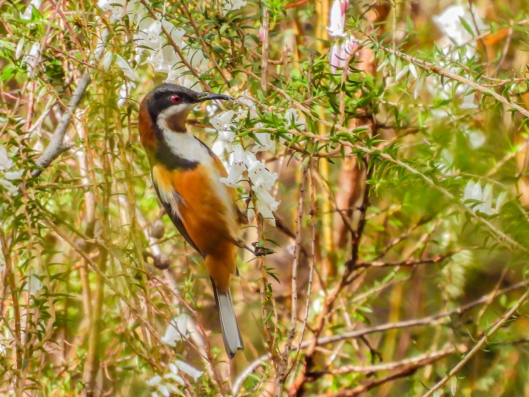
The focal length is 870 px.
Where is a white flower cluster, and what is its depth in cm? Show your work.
Position in the image: (249, 156)
Endpoints: (241, 93), (270, 223)
Size in pixels = sqrt((270 - 241)^2 + (223 - 93)^2) = 133 px
Physical size ≈ 5.6 cm
Depth = focal length * physical size / size in pixels = 870 * 5.6 / 133 = 36.6 cm
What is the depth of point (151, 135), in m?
0.462
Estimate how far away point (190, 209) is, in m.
0.468
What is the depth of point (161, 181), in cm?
46.5
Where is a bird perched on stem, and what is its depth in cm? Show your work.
Position in the image: (195, 191)
Endpoints: (159, 85), (241, 348)
Size in pixels = sqrt((241 - 159)^2 + (348 - 85)^2) = 275 px
Physical size ≈ 14.6 cm
Depth = focal length * physical size / size in pixels = 870 * 14.6 / 275 = 46.2 cm
